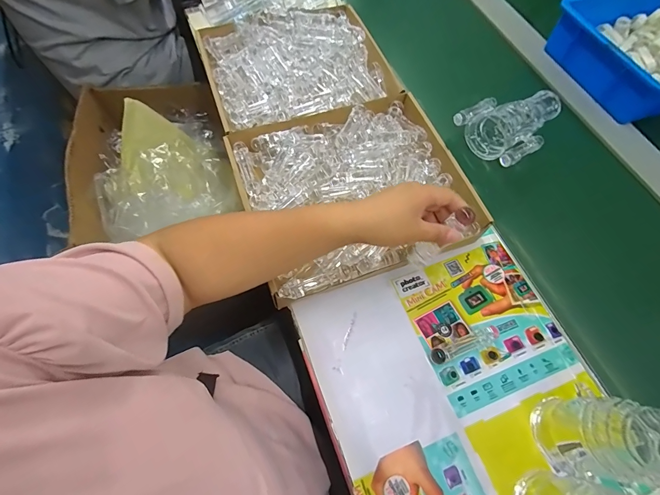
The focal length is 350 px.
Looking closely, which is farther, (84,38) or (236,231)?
(84,38)

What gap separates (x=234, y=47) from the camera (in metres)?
0.625

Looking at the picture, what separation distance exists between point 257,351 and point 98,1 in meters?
0.778

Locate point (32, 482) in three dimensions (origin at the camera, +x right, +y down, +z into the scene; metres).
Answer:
(-0.156, 0.123, 0.182)

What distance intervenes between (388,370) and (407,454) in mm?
92

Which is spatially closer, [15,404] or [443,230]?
[15,404]

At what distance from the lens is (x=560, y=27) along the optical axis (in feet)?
2.256

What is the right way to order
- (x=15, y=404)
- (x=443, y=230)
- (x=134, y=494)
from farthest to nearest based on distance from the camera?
(x=443, y=230), (x=134, y=494), (x=15, y=404)

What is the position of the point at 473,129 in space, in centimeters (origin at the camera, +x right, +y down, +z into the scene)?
(24.9, -20.4, 60.0)

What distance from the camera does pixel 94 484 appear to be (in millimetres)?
203

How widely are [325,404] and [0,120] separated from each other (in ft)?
6.687

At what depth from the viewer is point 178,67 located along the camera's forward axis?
2.847 feet

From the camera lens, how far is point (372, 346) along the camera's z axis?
0.447 m

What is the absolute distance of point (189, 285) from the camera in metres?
0.377

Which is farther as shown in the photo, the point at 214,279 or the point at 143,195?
the point at 143,195

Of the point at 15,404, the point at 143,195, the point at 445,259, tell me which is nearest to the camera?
the point at 15,404

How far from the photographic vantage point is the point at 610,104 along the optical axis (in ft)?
2.199

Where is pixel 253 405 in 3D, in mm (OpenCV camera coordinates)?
(-103, 213, 468)

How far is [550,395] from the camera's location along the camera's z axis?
0.428 m

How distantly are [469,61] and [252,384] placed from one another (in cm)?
93.8

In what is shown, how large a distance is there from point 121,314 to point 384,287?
0.315 meters

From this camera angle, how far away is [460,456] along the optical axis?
15.70 inches

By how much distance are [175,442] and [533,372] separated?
0.419 metres
